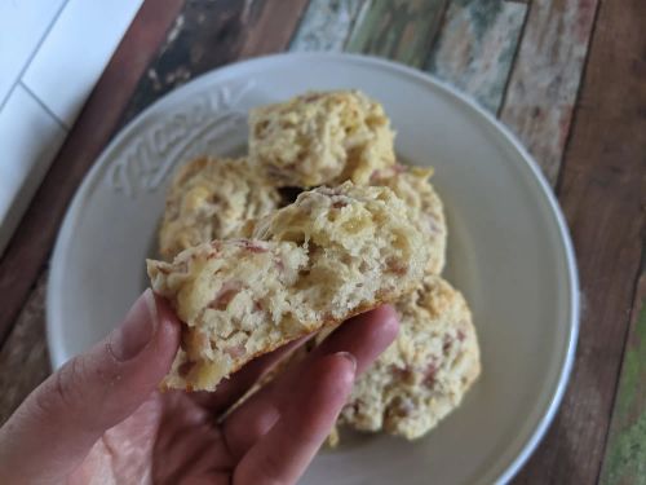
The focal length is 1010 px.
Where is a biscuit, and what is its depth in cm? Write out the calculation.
Position in the image: (287, 278)
Edges: (184, 327), (408, 221)
Apparent size = √((408 − 184)² + (327 − 221)²) = 248 px
True size ≈ 6.0 cm
Depth = focal length × true size ÷ apparent size = 1010 × 6.0 ÷ 248 = 24.4 cm
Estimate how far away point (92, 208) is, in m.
0.356
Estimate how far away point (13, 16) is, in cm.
35.5
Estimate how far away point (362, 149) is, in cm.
32.1
